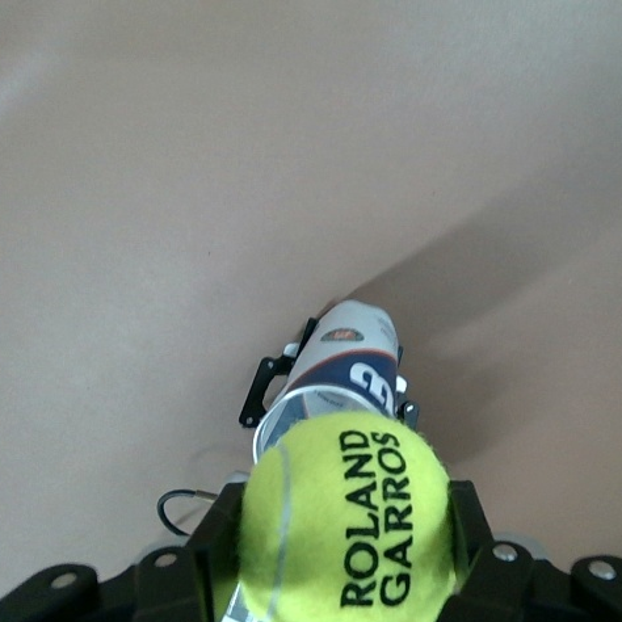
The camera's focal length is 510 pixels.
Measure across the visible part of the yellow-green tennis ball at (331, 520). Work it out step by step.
Actual size: about 5.4 cm
Edge pixels: (240, 520), (450, 520)
Apparent size = 450 - 240 = 210 px
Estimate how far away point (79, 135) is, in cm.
42.0
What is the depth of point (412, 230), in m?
0.434
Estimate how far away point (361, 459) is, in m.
0.124
